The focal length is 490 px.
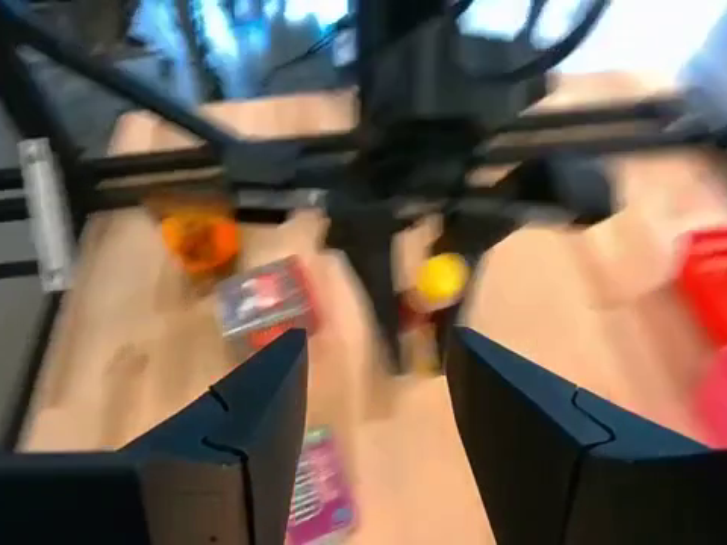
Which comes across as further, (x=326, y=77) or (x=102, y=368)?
(x=326, y=77)

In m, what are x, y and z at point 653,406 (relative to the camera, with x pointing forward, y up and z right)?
(0.409, -0.109, 0.235)

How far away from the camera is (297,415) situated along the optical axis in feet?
0.30

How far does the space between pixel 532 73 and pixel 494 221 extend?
6.5 cm

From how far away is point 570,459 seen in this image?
62 millimetres

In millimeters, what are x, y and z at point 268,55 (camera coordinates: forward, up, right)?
(2114, 943, -412)

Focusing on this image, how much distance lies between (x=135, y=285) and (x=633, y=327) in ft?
1.57

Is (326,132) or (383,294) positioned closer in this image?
(383,294)

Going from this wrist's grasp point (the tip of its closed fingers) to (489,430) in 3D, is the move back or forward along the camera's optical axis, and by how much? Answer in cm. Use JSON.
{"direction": "back", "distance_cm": 2.4}

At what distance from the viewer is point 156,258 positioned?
1.692 feet

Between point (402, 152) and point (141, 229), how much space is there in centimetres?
41.8

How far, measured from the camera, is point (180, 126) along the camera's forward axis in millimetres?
485

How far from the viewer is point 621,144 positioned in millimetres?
589

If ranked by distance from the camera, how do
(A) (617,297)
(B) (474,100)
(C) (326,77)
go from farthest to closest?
(C) (326,77)
(A) (617,297)
(B) (474,100)

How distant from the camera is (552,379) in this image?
0.08 metres

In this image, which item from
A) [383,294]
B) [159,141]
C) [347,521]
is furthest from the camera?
[159,141]

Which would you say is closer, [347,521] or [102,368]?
[347,521]

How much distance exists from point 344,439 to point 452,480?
8.8cm

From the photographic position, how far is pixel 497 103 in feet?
0.61

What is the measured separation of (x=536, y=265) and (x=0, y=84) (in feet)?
1.73

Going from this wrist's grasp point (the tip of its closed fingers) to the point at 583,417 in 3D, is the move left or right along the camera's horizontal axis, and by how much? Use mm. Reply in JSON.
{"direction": "right", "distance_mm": 24}

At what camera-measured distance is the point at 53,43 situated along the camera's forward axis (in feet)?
1.33

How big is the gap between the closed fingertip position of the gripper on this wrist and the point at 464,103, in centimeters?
11.3

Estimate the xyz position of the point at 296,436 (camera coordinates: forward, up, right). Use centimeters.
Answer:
(9.0, -3.0, -1.2)

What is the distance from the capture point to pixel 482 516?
36.2 cm

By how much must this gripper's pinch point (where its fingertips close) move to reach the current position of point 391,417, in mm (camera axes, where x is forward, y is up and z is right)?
(299, -101, 17)

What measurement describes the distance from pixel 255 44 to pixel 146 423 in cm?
213.3
